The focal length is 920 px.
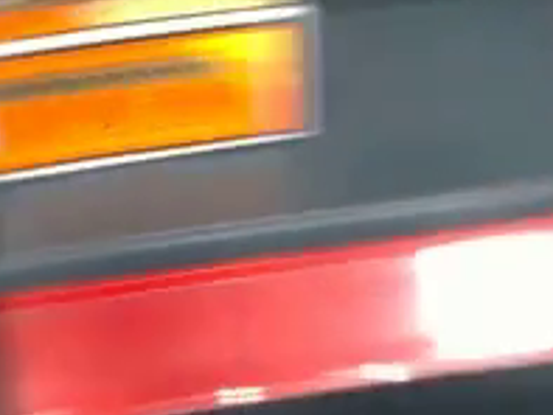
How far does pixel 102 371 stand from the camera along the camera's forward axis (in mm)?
249

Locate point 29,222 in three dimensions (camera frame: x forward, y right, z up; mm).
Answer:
(261, -71, -4)

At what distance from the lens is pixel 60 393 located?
0.248 metres

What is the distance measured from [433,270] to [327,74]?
10.3 centimetres

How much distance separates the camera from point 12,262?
24.5cm

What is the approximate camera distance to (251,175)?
28.0 centimetres

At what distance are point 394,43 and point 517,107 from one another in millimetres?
64

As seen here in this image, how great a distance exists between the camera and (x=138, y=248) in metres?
0.248

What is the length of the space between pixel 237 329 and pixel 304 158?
0.062m

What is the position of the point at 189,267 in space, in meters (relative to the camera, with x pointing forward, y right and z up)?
(0.251, -0.024, -0.017)

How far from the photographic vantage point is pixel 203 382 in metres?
0.254

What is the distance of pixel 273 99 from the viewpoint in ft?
0.950

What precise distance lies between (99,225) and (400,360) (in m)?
0.094

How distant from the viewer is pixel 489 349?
0.269m

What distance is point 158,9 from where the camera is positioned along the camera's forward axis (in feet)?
0.911

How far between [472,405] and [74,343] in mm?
543

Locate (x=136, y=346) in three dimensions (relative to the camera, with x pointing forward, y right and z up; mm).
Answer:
(250, -39, -38)
